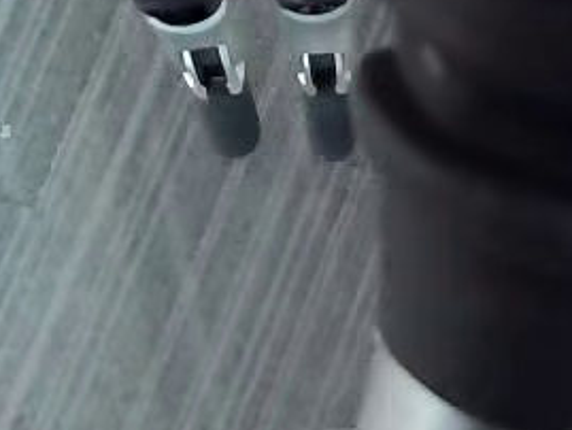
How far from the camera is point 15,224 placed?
60.8 cm

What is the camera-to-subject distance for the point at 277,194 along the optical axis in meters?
0.588

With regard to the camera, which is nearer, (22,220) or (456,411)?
(456,411)

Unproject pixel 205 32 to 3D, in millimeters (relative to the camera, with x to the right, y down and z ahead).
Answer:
(-18, -42, 157)

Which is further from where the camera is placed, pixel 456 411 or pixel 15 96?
pixel 15 96

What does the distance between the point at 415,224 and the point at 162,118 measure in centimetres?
55.2

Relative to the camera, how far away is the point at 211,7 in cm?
14.5

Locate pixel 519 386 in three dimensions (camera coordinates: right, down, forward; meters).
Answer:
(0.026, 0.019, 0.068)

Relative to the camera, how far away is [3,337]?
0.602 m

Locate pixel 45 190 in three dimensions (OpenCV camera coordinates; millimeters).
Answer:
(-200, -21, 607)

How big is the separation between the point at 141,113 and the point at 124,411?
257mm

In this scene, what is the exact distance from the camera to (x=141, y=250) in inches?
23.51

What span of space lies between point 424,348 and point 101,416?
56.5 centimetres

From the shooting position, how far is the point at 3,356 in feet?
1.971

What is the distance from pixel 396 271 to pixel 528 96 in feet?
0.088

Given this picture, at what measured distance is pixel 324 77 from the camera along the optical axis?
0.168m

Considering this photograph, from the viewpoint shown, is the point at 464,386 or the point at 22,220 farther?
the point at 22,220

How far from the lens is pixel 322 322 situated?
0.582 m

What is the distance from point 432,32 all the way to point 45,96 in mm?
599

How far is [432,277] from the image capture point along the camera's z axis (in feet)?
0.231

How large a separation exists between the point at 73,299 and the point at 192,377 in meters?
0.121
